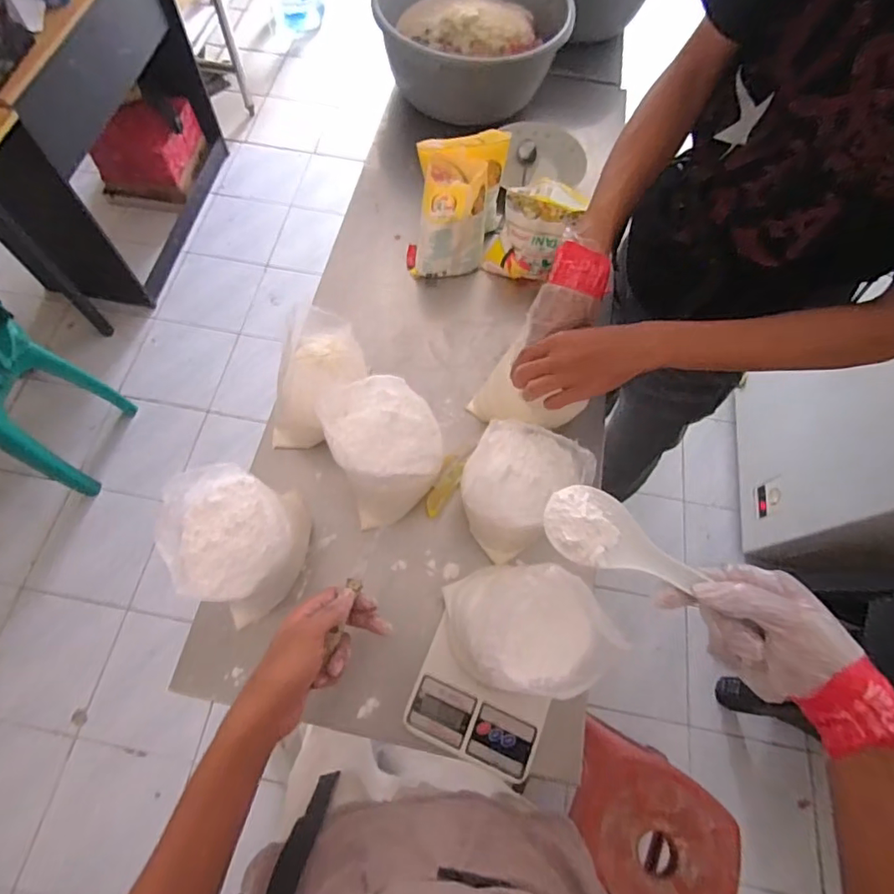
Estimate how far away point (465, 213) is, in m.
0.788
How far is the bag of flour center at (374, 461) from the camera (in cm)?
66.8
